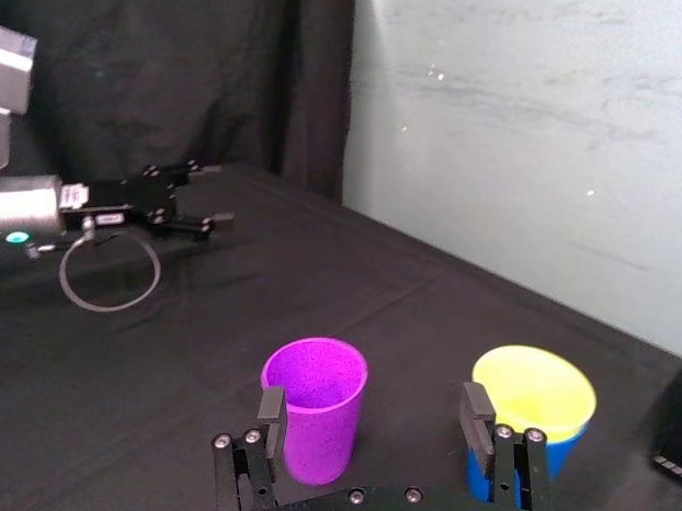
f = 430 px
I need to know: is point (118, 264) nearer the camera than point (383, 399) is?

no

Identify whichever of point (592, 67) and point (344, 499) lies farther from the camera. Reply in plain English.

Point (592, 67) is farther.

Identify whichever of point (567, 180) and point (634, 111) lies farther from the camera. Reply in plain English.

That would be point (567, 180).

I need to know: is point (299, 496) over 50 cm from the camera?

no

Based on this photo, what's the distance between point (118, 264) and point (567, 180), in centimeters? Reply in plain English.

Approximately 66.2 cm.

